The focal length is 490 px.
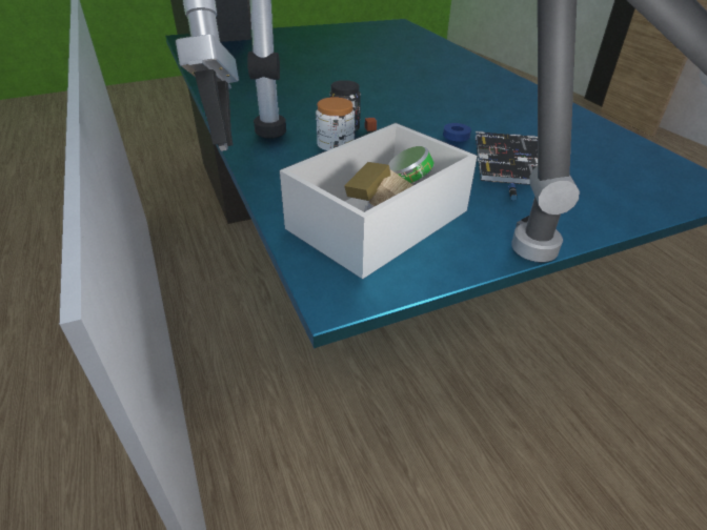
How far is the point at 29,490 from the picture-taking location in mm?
1350

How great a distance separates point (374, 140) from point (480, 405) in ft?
3.248

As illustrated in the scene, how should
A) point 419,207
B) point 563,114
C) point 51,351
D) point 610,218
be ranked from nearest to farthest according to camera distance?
point 563,114 → point 419,207 → point 610,218 → point 51,351

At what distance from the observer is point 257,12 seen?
107.5 cm

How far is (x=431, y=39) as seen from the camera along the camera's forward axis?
1.966 meters

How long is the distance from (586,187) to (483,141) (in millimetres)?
273

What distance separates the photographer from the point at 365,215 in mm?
733

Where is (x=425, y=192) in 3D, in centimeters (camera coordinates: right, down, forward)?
(12.4, -12.2, 82.2)

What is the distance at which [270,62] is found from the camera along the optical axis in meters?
1.110

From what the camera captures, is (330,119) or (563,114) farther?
(330,119)

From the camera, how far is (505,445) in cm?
144.8

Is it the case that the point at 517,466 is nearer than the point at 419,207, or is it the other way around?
the point at 419,207

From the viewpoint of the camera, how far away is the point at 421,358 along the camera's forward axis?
1.709 meters

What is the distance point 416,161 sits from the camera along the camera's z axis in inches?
34.60

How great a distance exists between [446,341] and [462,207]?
920 mm

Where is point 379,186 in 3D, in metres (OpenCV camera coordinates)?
(0.046, -0.136, 0.842)

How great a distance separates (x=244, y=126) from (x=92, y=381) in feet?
2.753
